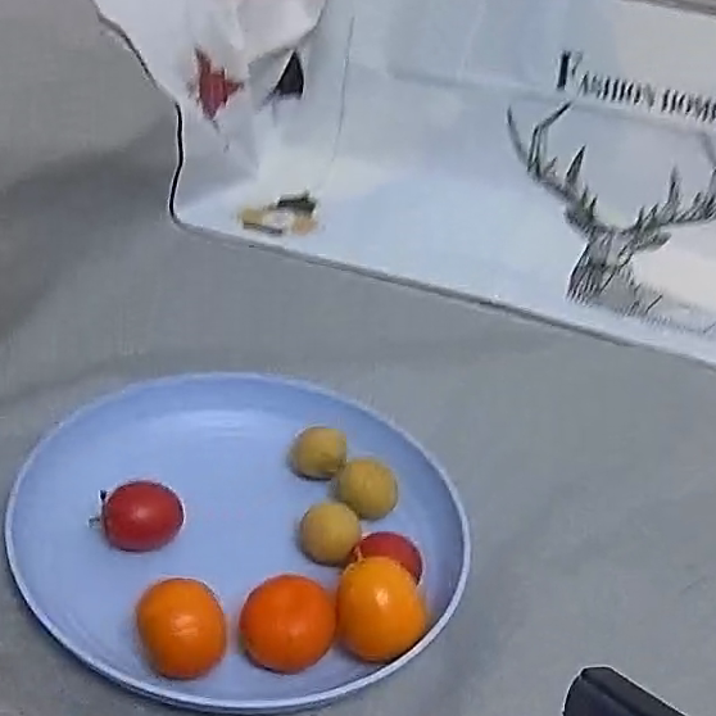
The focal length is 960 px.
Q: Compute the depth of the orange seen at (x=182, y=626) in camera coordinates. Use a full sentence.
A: The depth at the orange seen at (x=182, y=626) is 343 millimetres.
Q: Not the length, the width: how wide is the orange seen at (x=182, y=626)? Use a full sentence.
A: Side to side, the width of the orange seen at (x=182, y=626) is about 31 millimetres.
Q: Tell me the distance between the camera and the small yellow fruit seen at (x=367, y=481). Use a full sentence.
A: Relative to the camera, the small yellow fruit seen at (x=367, y=481) sits at a depth of 431 millimetres.
